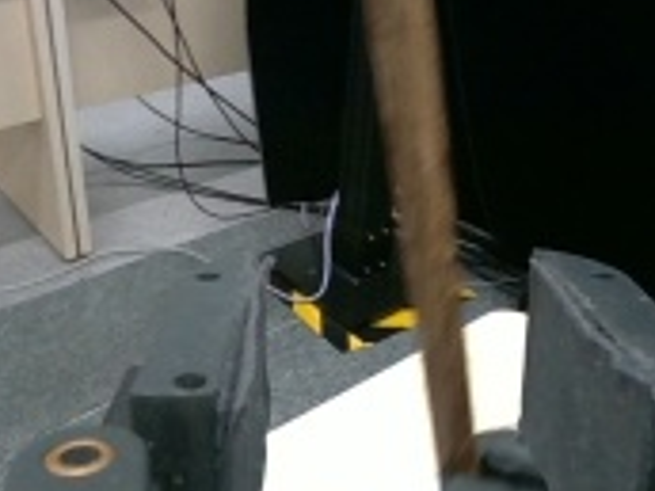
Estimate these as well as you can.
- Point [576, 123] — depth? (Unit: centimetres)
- 128.5cm
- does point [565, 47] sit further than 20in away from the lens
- yes
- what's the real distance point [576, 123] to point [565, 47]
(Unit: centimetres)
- 11.9cm
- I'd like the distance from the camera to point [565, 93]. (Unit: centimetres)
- 127.8cm
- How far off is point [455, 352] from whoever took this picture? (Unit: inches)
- 4.4in
